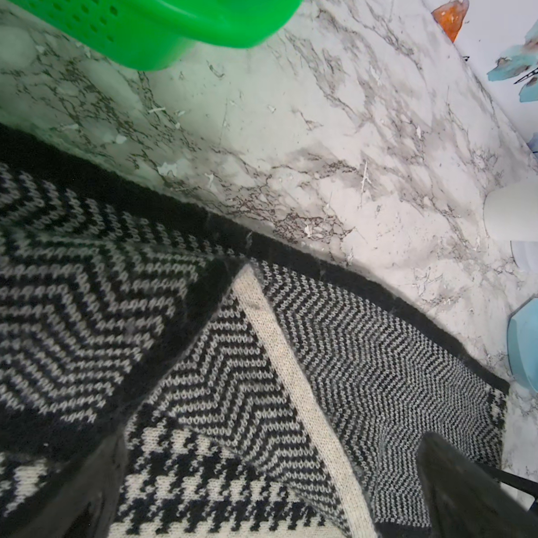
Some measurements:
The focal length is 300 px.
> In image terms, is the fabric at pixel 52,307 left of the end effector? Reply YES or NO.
YES.
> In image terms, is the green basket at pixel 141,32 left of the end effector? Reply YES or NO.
YES.
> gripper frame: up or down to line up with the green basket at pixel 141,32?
up
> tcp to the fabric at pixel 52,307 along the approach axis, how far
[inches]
2.2
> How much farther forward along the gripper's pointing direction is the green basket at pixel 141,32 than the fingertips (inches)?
4.3
